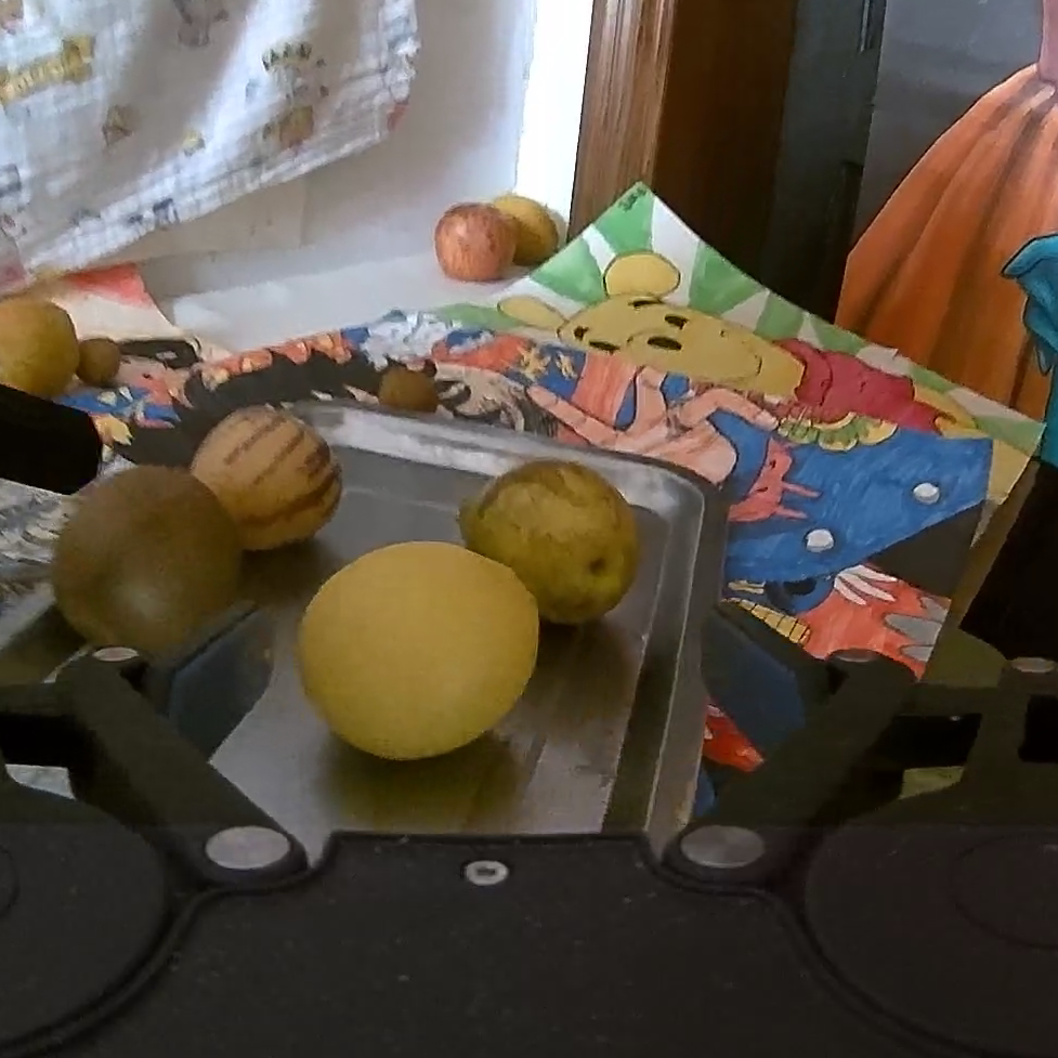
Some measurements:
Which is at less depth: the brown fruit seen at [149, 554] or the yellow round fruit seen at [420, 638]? The yellow round fruit.
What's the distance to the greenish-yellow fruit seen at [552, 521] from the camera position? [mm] 237 mm.
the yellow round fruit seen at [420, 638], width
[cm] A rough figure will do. 6 cm.
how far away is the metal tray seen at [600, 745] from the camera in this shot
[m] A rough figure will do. 0.21 m.
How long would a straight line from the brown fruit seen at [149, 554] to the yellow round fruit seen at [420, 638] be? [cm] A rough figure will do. 9 cm.
